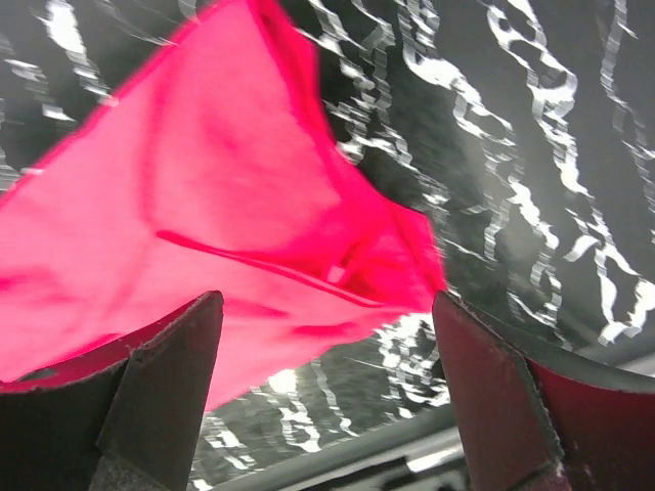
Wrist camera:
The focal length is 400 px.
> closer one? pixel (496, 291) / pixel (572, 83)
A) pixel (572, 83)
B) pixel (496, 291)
A
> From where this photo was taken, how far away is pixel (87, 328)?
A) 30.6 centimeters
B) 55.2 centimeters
A
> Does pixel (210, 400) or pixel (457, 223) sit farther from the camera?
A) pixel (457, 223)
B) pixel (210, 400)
B
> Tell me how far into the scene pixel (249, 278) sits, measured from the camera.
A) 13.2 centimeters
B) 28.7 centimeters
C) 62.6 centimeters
B
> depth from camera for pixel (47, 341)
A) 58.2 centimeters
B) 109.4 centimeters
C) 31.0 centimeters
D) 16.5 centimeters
C
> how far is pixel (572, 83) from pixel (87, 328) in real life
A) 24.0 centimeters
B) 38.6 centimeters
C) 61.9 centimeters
B
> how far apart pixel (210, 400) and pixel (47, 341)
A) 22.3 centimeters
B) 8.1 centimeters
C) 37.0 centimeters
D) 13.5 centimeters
D
